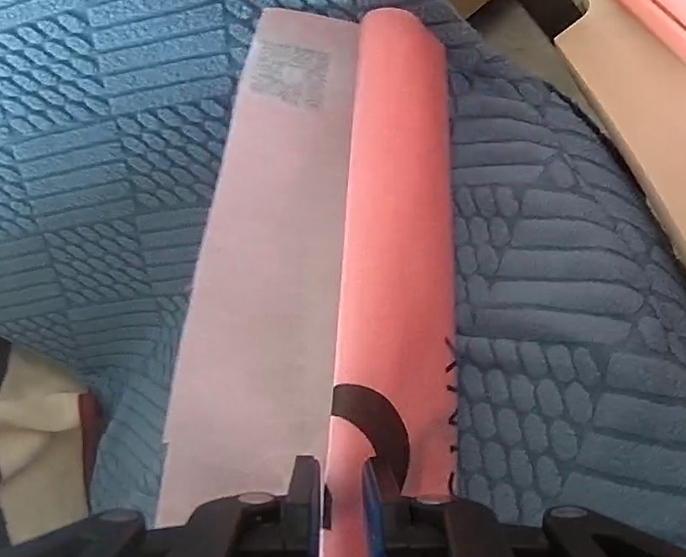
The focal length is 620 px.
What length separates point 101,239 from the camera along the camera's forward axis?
333 mm

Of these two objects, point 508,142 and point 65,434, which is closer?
point 508,142

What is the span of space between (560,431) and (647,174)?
0.307ft

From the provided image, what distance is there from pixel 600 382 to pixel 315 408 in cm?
8.4

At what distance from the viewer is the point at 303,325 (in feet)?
0.543

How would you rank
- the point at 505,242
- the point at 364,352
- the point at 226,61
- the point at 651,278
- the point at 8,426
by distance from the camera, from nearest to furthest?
the point at 364,352, the point at 651,278, the point at 505,242, the point at 226,61, the point at 8,426

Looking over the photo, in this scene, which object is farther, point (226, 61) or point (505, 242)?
point (226, 61)

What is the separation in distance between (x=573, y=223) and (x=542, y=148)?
1.61 inches

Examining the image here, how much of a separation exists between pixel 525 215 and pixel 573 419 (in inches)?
3.13

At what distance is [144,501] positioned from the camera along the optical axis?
1.020ft

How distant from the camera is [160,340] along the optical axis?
0.382 m

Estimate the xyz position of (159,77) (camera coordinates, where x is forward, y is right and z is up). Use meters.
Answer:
(0.268, -0.085, 0.094)

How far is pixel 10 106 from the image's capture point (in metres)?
0.268

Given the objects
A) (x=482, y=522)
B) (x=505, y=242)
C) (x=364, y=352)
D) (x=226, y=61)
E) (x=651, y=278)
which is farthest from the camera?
(x=226, y=61)

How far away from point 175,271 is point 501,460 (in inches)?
9.28

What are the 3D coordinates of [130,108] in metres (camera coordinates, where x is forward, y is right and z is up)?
(0.279, -0.102, 0.083)

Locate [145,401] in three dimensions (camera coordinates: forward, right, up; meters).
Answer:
(0.361, -0.122, -0.075)

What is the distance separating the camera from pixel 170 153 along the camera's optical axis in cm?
30.0

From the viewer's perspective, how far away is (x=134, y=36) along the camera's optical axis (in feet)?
0.826

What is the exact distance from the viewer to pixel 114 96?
274mm

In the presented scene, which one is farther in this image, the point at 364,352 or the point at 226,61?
the point at 226,61

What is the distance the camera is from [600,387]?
16.9cm

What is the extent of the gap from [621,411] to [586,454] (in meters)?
0.016
